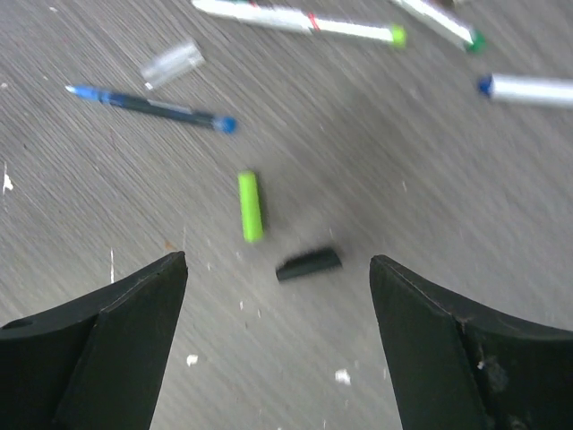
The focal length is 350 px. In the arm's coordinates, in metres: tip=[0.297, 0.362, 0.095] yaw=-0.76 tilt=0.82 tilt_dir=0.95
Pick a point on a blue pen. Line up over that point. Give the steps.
Blue pen: pixel (226, 124)
Spot straight below the gripper: (296, 239)
Offset right in the image ~ -0.044 m
Offset up in the image ~ 0.073 m
Image right, in the arm's axes = (cos(yaw), sin(yaw)) = (cos(-0.76), sin(-0.76)) = (0.725, -0.689)
Image up, in the arm's axes = (-sin(yaw), cos(yaw)) = (0.689, 0.725)
Move = offset right * image right + offset up * image up = -0.044 * (0.725, -0.689) + 0.073 * (0.689, 0.725) = (0.018, 0.083) m
New position = tip + move = (0.297, 0.362) + (0.018, 0.083) = (0.315, 0.445) m
Length of the move = sqrt(0.018**2 + 0.083**2) = 0.085 m
Already lined up (within 0.02 m)? 0.085 >= 0.02, so no
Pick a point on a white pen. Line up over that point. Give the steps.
White pen: pixel (500, 87)
Spot straight below the gripper: (296, 239)
Offset right in the image ~ 0.113 m
Offset up in the image ~ 0.087 m
Image right, in the arm's axes = (cos(yaw), sin(yaw)) = (cos(-0.76), sin(-0.76)) = (0.725, -0.689)
Image up, in the arm's axes = (-sin(yaw), cos(yaw)) = (0.689, 0.725)
Move = offset right * image right + offset up * image up = 0.113 * (0.725, -0.689) + 0.087 * (0.689, 0.725) = (0.142, -0.015) m
New position = tip + move = (0.297, 0.362) + (0.142, -0.015) = (0.439, 0.347) m
Length of the move = sqrt(0.142**2 + (-0.015)**2) = 0.143 m
Already lined up (within 0.02 m)? 0.143 >= 0.02, so no
